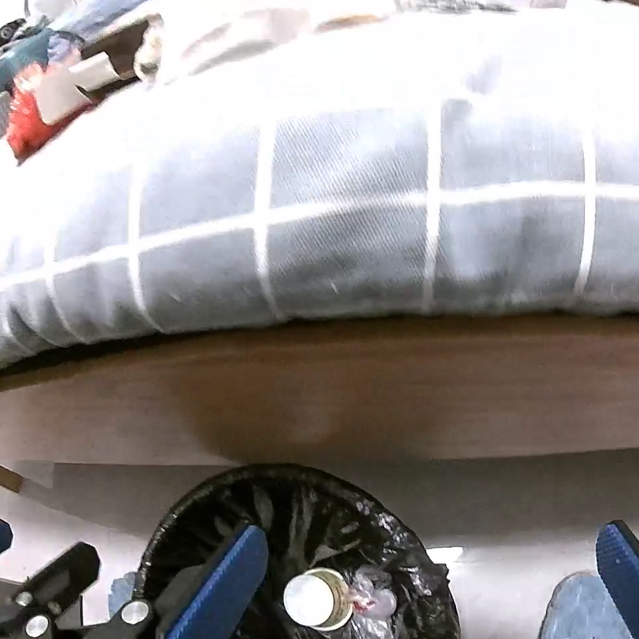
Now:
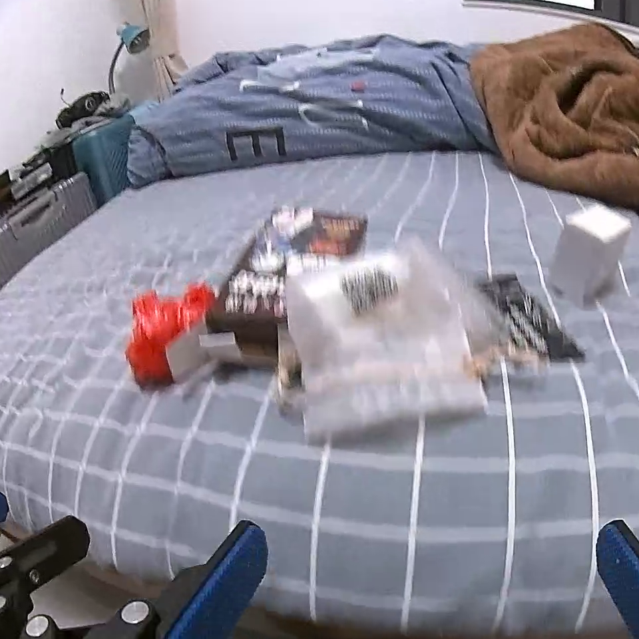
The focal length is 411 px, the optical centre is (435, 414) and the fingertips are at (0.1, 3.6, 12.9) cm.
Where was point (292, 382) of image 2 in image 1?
[156, 52]
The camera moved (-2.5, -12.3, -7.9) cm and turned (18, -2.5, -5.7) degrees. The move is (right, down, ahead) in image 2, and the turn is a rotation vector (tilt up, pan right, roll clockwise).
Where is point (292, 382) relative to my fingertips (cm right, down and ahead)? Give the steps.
Match in image 1: (156, 52)
Lens distortion: too large to triangulate
Depth ≈ 23.1 cm
Right of the camera ≈ -8.4 cm
Down from the camera ≈ -1.9 cm
Offset = (right, down, depth) - fingertips = (-8.4, -1.9, 23.1) - (0.1, 3.6, 12.9) = (-8.5, -5.5, 10.2) cm
If I closed now, would that point be between the fingertips? no
